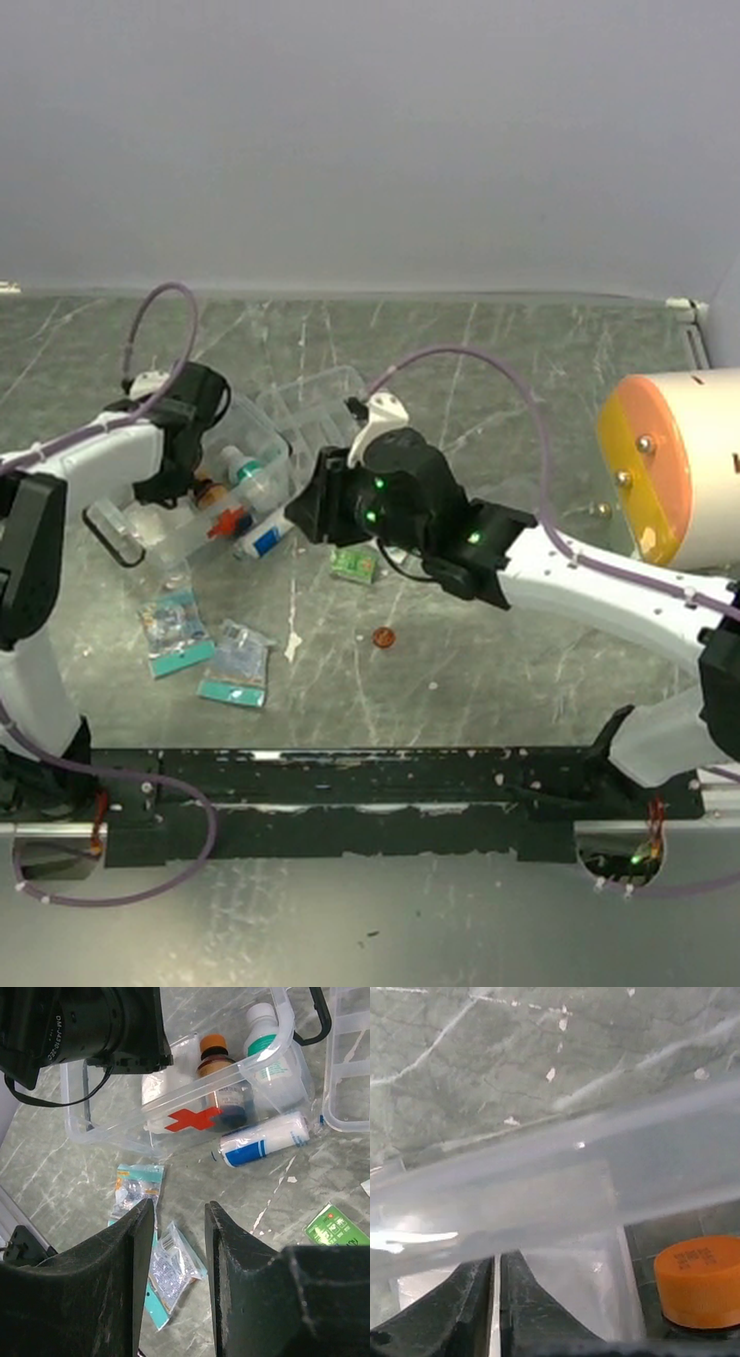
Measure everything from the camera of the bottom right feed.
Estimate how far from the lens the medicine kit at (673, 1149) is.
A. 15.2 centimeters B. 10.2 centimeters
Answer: A.
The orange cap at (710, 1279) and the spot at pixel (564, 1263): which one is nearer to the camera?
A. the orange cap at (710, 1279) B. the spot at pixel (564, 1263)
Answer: A.
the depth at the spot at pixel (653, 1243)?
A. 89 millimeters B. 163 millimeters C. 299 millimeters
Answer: B.
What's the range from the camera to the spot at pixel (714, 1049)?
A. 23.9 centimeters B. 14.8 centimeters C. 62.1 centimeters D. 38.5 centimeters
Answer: B.
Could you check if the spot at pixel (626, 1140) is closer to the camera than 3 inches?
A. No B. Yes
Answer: A.
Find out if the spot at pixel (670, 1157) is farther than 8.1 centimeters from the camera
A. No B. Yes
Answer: B.
